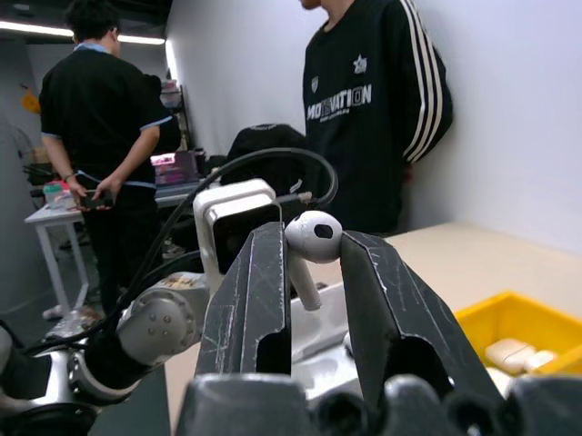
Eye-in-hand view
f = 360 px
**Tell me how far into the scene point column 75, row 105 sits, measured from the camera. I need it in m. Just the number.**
1.237

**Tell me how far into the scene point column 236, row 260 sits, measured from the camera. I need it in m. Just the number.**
0.077

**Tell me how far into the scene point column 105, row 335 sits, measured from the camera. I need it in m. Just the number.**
0.284

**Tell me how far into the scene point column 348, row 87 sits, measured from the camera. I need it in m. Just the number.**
0.969

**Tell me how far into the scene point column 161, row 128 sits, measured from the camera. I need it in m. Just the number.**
1.348

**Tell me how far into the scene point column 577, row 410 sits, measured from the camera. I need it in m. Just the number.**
0.041

